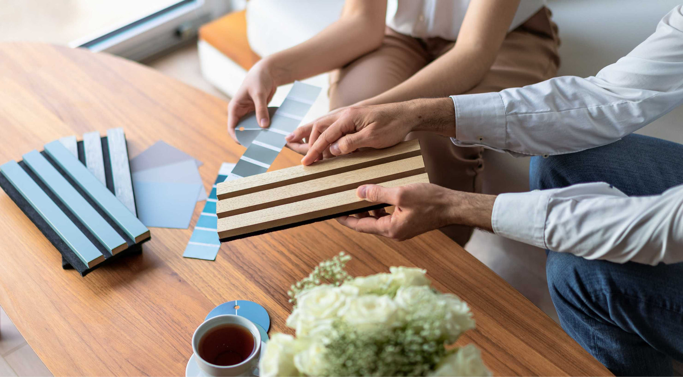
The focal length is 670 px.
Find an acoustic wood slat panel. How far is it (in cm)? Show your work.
Location: (302, 210)
Edges: (218, 230), (427, 179)
Size in the image = √((427 - 218)² + (230 - 179)²) = 215 px
Actual size ≈ 28.5 cm
Depth = focal length · actual size / size in the image = 670 · 28.5 / 215 = 88.8 cm
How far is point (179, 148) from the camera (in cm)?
109.7
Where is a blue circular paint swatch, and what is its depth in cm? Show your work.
Location: (244, 312)
Edges: (214, 307), (269, 317)
Size in the image = √((269 - 214)² + (317 - 307)²) = 56 px
Actual size ≈ 7.3 cm
Depth = focal length · actual size / size in the image = 670 · 7.3 / 56 = 87.3 cm
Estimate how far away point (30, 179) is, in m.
0.979
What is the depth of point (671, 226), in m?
0.816
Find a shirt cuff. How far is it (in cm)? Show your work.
Location: (521, 217)
Edges: (493, 209), (545, 222)
Size in the image = √((545 - 493)² + (222 - 209)²) = 54 px
Actual size ≈ 7.0 cm
Depth = focal length · actual size / size in the image = 670 · 7.0 / 54 = 86.9 cm
